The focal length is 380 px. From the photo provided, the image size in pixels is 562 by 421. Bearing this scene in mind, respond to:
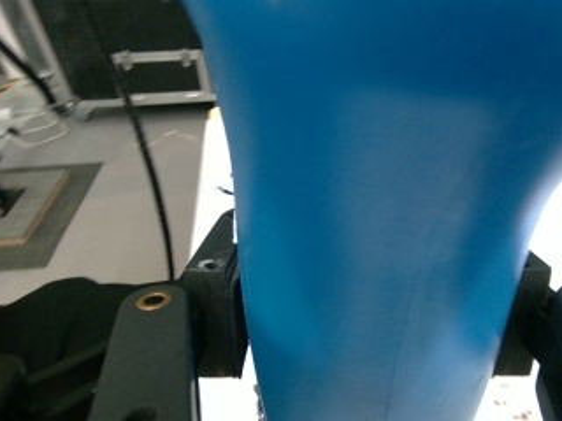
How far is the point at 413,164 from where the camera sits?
0.044 meters

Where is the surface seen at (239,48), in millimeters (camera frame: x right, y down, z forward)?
(-4, -18, 43)

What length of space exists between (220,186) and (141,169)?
1.418m

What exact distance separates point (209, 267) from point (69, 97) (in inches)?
100.03

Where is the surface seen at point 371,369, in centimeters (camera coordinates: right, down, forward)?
(1.6, 2.8, 6.6)

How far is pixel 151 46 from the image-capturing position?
1953mm

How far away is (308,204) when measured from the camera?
0.051m

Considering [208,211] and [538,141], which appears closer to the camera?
[538,141]

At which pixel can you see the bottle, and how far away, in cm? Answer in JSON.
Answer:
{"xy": [383, 202], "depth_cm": 4.8}

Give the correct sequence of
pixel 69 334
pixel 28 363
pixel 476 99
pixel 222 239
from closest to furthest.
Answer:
pixel 476 99
pixel 222 239
pixel 28 363
pixel 69 334

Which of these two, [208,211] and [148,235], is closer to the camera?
[208,211]

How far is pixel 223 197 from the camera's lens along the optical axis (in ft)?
1.483

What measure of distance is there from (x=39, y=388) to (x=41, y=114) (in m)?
2.639

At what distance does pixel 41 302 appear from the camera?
1.488ft

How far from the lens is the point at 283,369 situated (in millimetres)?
73

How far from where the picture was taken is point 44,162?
1.877 metres

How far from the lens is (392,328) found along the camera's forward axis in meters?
0.060
